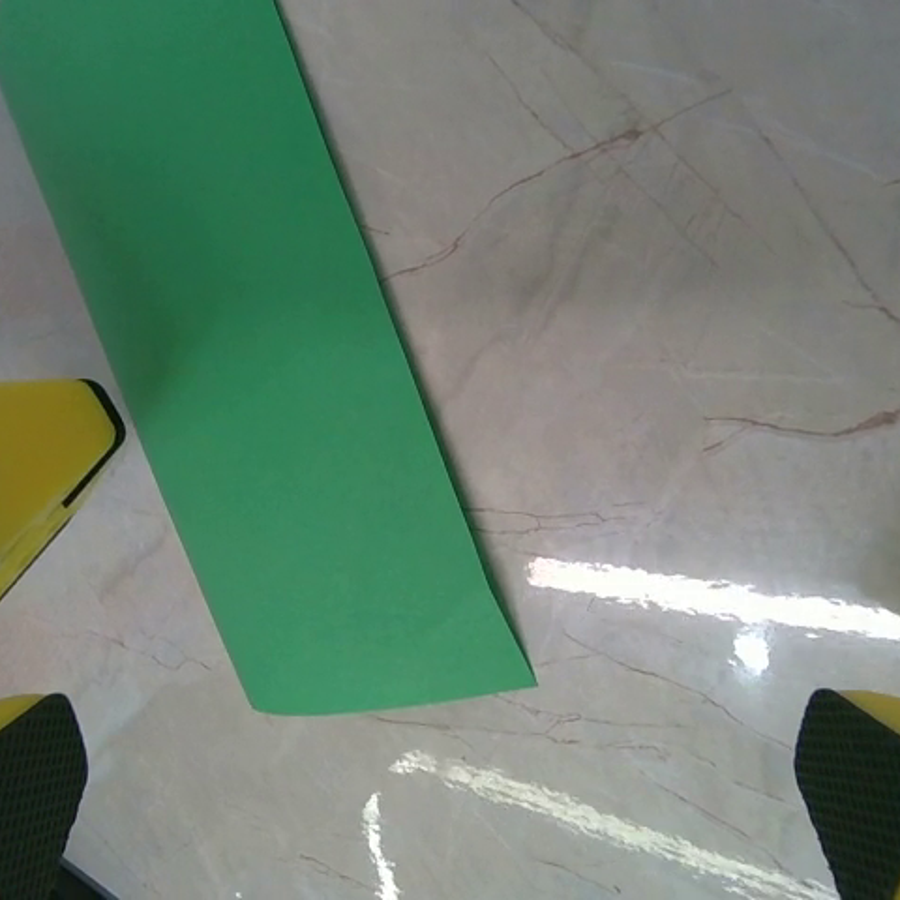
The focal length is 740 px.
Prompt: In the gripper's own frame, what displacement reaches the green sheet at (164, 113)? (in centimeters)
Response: left 6.2; up 6.8; forward 11.6

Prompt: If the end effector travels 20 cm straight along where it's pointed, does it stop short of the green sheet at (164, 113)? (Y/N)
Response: N

